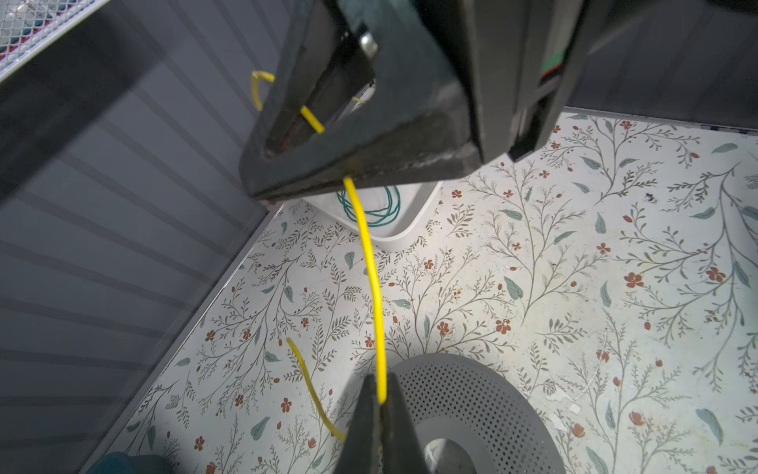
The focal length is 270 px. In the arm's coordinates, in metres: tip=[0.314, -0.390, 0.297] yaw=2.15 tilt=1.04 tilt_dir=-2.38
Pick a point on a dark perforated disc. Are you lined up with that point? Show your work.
Dark perforated disc: pixel (467, 407)
Where the gripper would land if it went straight down: (440, 404)
Gap right in the picture ≈ 0.025 m
Gap up in the picture ≈ -0.003 m
Picture right, in the arm's axes = (cos(yaw), sin(yaw)) = (cos(2.15), sin(2.15)) = (-0.547, 0.837)
Picture up, in the arm's axes = (-sin(yaw), cos(yaw)) = (-0.837, -0.547)
Move = gap right × picture right + gap up × picture up = 0.025 × (-0.547, 0.837) + (-0.003) × (-0.837, -0.547) = (-0.011, 0.023) m
Goal = tip + move = (0.314, -0.390) + (-0.011, 0.023) = (0.303, -0.367) m
Length of the move = √((-0.011)² + 0.023²) = 0.025 m
Lined up (within 0.02 m)? 0.025 ≥ 0.02, so no
